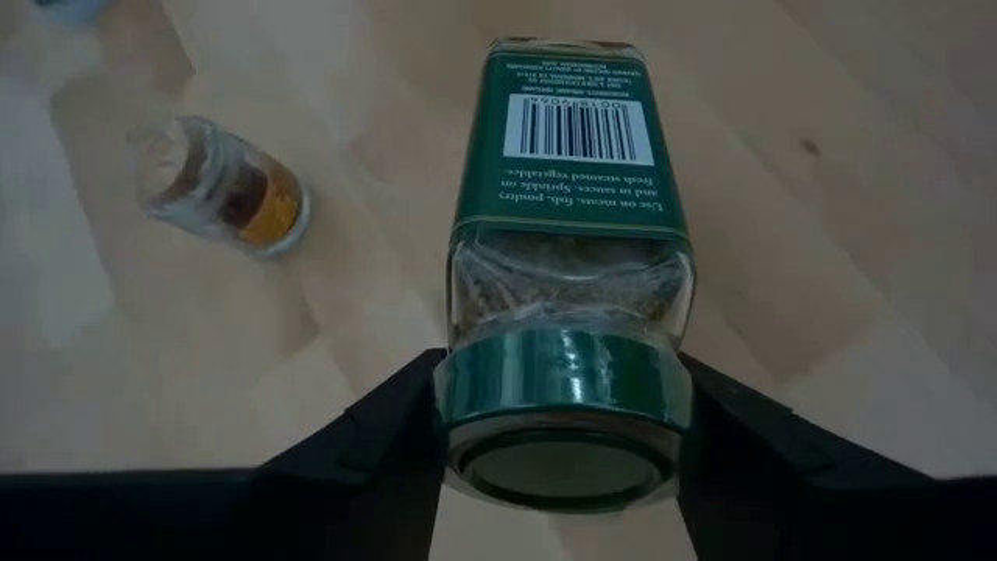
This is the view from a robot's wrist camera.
Input: If this photo were rotated 180 degrees, would the small cork-topped spice jar near column 215, row 187 end up left of centre?
Output: no
Input: Starting at the small cork-topped spice jar near column 215, row 187 in the picture, which direction, left or right, leads horizontally to the green-lidded jar near column 566, row 387?
Output: right
Input: In a depth map coloured red for near and blue for far, would the green-lidded jar near column 566, row 387 be bluer than the small cork-topped spice jar near column 215, row 187?
Output: no
Input: Suppose a lens blur is added that grows stronger with distance from the camera. Which of the green-lidded jar near column 566, row 387 or the small cork-topped spice jar near column 215, row 187 would be more blurred?
Output: the small cork-topped spice jar
